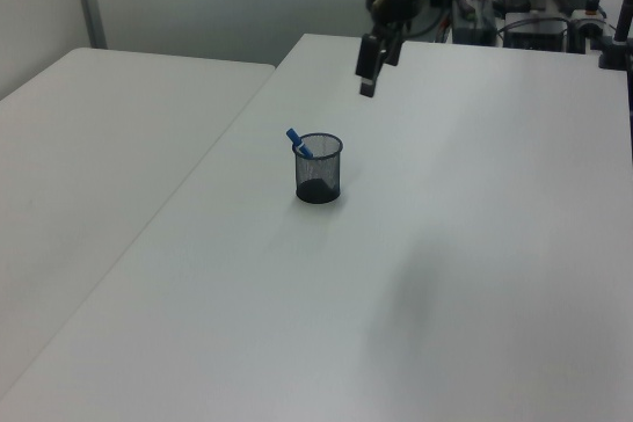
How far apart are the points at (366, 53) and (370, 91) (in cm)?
6.9
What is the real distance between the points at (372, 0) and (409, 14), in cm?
5.2
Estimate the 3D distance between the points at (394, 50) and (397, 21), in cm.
12.1
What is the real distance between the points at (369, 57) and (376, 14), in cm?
5.6
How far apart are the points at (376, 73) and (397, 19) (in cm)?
7.9
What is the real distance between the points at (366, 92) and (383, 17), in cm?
11.0
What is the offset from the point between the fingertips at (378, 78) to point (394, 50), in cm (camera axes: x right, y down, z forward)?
2.5, -4.3, 0.7
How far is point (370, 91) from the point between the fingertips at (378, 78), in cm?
5.5
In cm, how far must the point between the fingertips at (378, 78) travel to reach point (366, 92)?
5.7
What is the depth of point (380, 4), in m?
0.93
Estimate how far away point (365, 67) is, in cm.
97.4
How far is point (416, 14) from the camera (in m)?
0.94
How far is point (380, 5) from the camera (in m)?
0.93
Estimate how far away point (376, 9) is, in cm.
93.6
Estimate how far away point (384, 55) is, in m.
0.97
